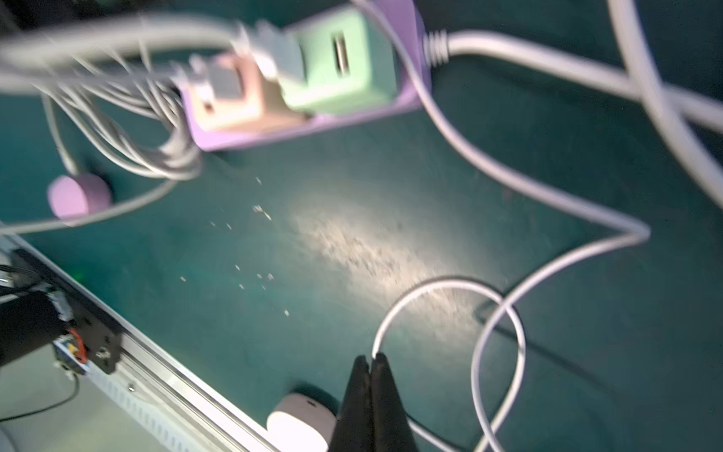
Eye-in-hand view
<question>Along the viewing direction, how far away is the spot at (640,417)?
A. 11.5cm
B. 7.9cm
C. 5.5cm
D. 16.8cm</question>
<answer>D.</answer>
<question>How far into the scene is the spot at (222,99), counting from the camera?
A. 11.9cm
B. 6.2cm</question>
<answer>A.</answer>
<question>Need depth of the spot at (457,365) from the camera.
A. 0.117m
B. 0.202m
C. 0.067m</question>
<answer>B.</answer>
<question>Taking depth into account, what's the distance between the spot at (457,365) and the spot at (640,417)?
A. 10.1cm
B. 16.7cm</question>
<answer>A.</answer>
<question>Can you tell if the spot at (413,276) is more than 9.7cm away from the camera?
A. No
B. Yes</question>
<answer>B.</answer>
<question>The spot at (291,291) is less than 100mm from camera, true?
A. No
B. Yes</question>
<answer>A.</answer>
